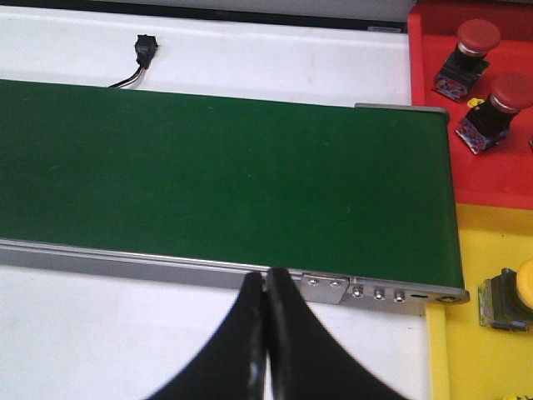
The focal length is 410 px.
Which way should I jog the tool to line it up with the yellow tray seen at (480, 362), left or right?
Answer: right
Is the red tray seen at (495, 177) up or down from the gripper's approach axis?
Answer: down
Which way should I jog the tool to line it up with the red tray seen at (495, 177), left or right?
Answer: right
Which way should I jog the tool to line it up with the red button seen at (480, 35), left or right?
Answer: right
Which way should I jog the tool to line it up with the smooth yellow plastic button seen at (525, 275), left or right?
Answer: right
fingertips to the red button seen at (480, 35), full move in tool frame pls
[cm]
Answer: right by 19.2, up by 7.1, forward by 30.6
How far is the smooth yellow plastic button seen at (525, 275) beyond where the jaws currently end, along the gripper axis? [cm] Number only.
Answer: 14.1
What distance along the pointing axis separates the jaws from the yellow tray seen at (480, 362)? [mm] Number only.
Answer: 156
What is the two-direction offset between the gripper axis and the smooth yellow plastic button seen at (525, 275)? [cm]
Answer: right by 16.9, down by 7.8
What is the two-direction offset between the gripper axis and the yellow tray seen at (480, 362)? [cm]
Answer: right by 16.3, down by 16.6
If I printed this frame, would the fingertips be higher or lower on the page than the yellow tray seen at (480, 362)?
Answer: higher
